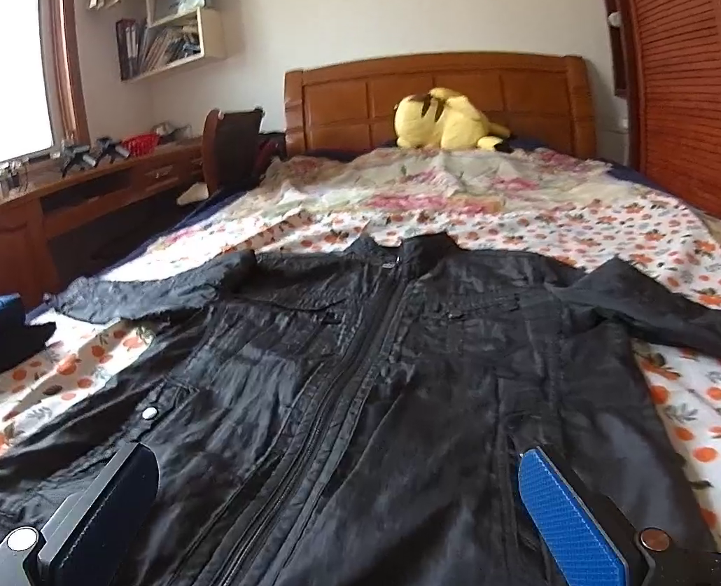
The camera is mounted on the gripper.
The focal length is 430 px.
The surface at column 318, row 92 and the surface at column 230, row 519: which of them is farther from the lens? the surface at column 318, row 92
If you measured from the camera, would the surface at column 319, row 137 or the surface at column 430, row 316 be closer? the surface at column 430, row 316
Estimate the camera's range to the surface at column 638, row 79. 1.25 m
How far is the surface at column 450, row 50 from me, looking through this camera? 1.77 m
Depth to the surface at column 146, row 218, please. 1.67 m
Estimate the distance that separates the surface at column 638, row 79 and the surface at column 230, row 519. 1.82 m
